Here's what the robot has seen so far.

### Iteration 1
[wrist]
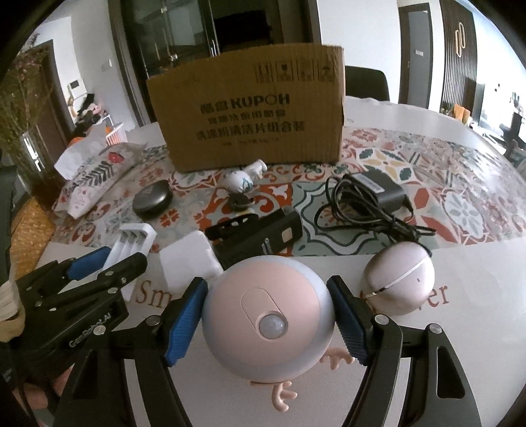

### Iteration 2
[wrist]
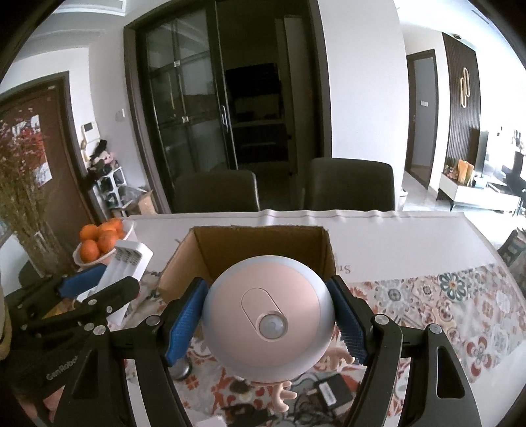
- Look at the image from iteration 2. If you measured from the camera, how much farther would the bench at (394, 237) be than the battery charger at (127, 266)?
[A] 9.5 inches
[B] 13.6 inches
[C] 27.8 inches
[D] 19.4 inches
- [B]
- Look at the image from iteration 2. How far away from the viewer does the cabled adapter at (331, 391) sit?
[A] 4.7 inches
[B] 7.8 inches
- [B]
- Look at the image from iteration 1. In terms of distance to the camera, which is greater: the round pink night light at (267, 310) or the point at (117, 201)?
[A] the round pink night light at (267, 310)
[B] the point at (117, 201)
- [B]
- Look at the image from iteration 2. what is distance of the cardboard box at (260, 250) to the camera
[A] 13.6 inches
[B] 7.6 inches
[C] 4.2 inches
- [A]
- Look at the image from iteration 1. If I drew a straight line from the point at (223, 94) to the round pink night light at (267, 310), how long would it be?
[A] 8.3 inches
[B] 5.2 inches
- [A]
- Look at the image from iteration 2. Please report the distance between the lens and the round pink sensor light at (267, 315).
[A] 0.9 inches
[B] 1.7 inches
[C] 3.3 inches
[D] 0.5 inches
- [C]
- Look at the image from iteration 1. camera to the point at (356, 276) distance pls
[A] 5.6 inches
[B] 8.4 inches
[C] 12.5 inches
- [A]
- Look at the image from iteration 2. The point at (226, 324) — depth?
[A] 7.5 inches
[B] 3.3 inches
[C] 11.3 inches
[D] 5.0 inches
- [B]
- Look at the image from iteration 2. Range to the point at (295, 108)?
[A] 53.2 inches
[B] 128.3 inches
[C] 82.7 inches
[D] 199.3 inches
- [A]
